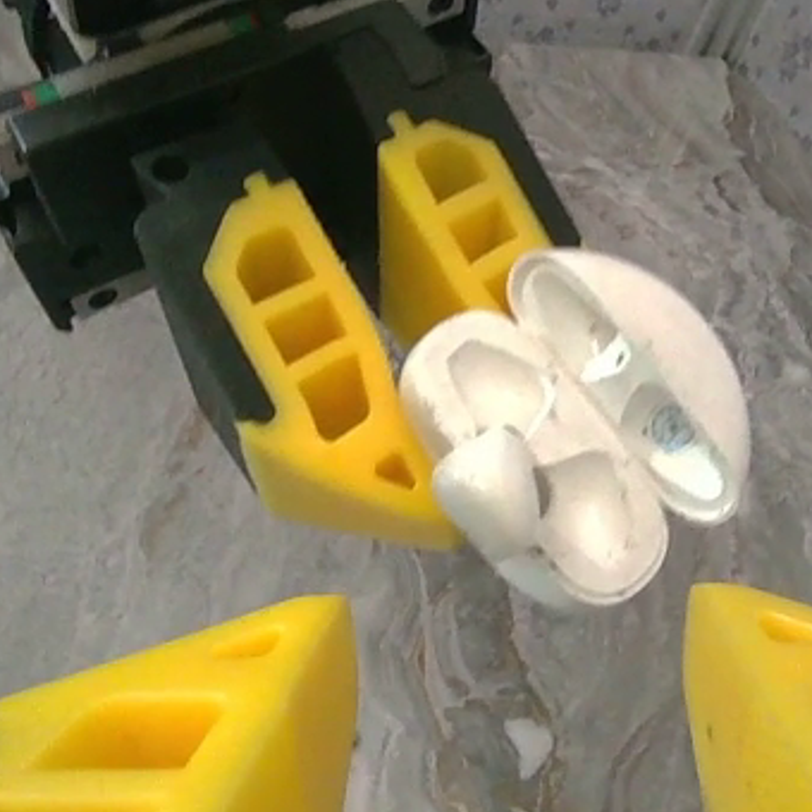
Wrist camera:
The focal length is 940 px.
Q1. How far is the small white plastic charging case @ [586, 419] from where the fingertips are?
A: 2 in
B: 1 in
A1. A

